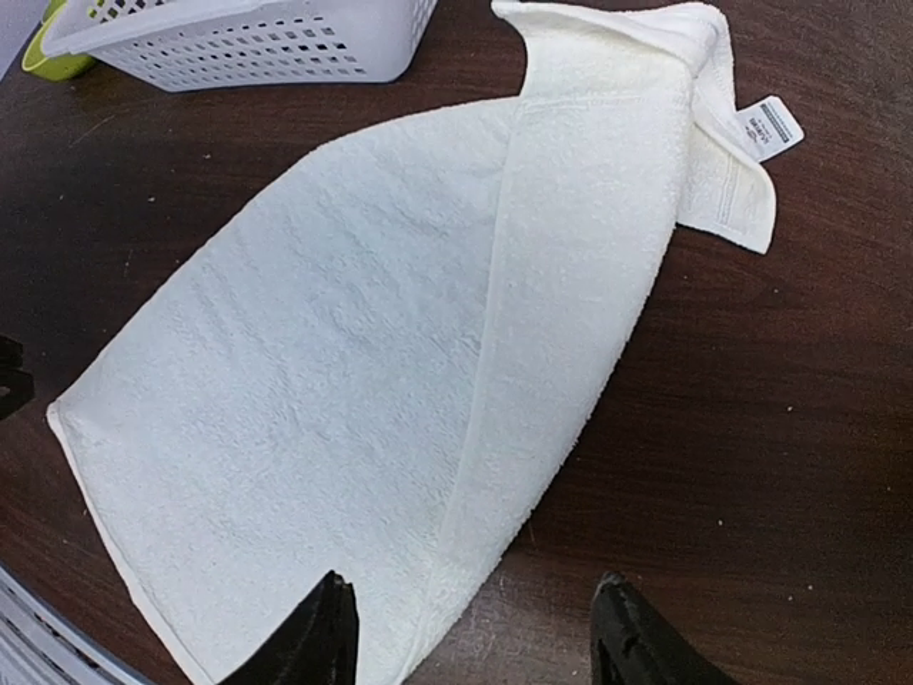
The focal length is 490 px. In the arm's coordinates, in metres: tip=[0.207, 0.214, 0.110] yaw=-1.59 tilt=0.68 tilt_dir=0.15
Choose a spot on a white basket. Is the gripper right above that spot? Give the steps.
White basket: pixel (176, 43)
Going straight down, the gripper lands at: (506, 533)
Gap right in the picture ≈ -0.158 m
Gap up in the picture ≈ 0.238 m
Picture right, in the arm's axes = (cos(yaw), sin(yaw)) = (cos(-1.59), sin(-1.59)) = (-0.019, -1.000)
Picture up, in the arm's axes = (-sin(yaw), cos(yaw)) = (1.000, -0.019)
Move = gap right × picture right + gap up × picture up = -0.158 × (-0.019, -1.000) + 0.238 × (1.000, -0.019) = (0.241, 0.153) m
New position = tip + move = (0.207, 0.214) + (0.241, 0.153) = (0.448, 0.367) m
Length of the move = √(0.241² + 0.153²) = 0.285 m
Lined up (within 0.02 m)? 0.285 ≥ 0.02, so no
